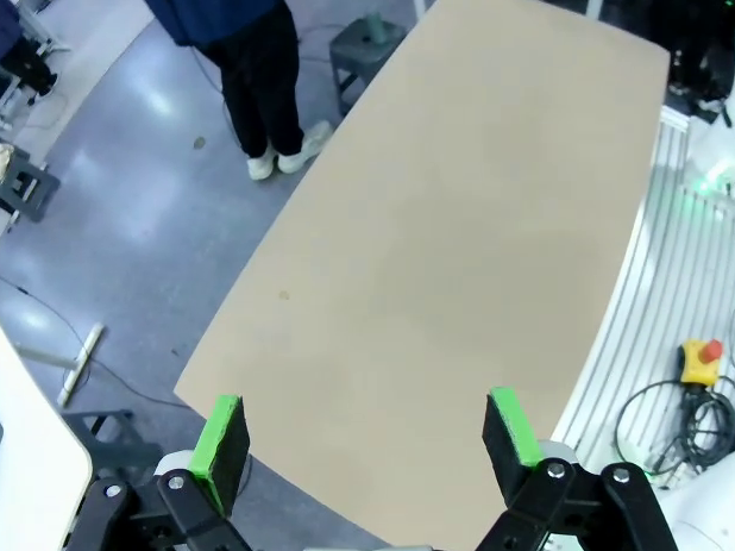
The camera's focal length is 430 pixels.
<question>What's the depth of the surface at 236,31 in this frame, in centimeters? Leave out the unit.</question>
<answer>108.8</answer>
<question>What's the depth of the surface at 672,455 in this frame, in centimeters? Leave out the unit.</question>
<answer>62.2</answer>
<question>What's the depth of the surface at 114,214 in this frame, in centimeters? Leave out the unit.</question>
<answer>212.4</answer>
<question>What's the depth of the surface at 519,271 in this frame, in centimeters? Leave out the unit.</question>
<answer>67.6</answer>
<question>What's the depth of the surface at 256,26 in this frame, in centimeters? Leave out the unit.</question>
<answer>112.0</answer>
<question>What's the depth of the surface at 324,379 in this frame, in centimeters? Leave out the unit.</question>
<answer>68.1</answer>
